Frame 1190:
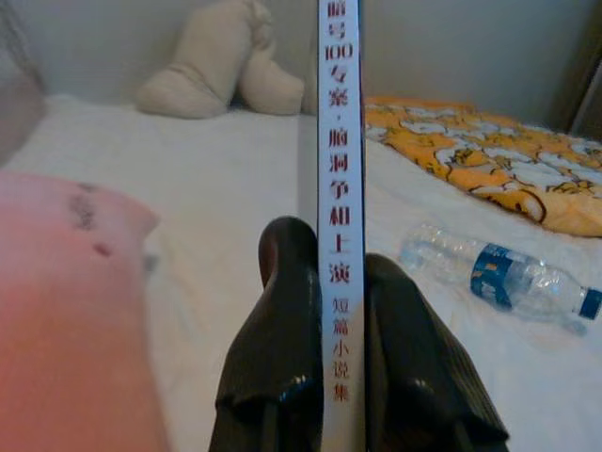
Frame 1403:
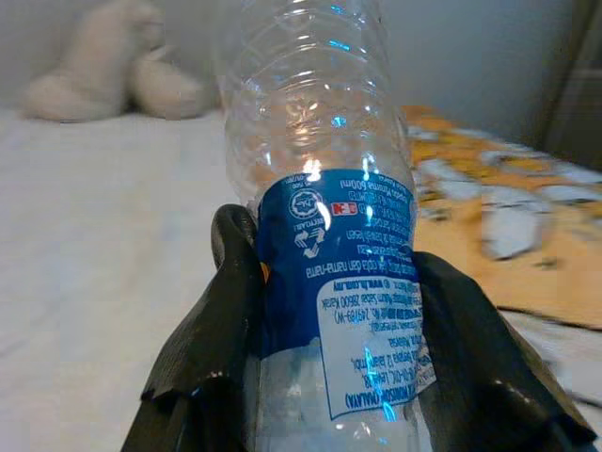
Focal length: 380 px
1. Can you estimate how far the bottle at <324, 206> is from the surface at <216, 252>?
1.0in
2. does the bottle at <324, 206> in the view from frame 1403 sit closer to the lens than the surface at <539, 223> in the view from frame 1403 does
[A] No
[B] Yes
[B]
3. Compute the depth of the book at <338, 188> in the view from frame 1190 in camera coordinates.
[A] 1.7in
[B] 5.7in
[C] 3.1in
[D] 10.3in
[C]
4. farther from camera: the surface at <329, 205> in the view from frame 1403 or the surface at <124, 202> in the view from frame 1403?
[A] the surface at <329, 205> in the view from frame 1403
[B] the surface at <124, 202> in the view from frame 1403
[B]
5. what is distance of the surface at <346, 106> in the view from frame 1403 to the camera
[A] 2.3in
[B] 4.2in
[B]
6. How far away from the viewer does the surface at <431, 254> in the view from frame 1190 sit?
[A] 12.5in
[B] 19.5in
[B]
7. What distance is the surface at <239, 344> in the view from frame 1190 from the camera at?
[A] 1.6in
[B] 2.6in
[B]
